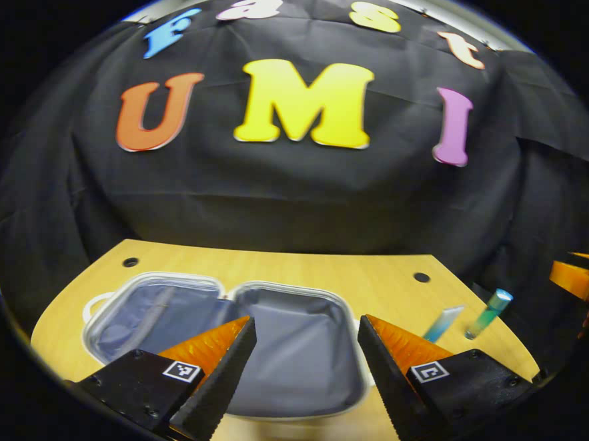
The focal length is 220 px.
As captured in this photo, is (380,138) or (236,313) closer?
(236,313)

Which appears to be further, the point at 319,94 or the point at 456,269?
the point at 456,269

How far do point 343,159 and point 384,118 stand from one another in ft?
0.571

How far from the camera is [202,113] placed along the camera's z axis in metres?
0.446

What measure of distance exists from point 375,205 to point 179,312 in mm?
536

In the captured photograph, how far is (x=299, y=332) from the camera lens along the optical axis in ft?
1.035

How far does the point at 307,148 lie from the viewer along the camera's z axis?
48.2 centimetres

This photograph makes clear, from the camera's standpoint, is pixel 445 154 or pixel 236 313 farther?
pixel 445 154

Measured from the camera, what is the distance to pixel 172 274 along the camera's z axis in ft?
1.218

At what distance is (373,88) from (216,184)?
0.494 m

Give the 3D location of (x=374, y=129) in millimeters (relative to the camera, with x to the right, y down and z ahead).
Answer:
(195, -264, 466)

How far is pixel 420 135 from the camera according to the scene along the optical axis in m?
0.466

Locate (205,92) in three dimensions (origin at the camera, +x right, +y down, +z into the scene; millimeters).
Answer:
(-236, -377, 425)

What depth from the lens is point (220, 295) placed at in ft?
1.146

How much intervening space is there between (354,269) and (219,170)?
461mm

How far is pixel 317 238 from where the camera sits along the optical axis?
58.1cm

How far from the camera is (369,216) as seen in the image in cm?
55.7

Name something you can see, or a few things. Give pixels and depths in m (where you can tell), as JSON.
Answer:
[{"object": "blue cap", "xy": [500, 299]}, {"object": "small white suitcase", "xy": [221, 294], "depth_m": 0.351}, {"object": "pale blue tube", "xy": [442, 323], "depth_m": 0.222}]
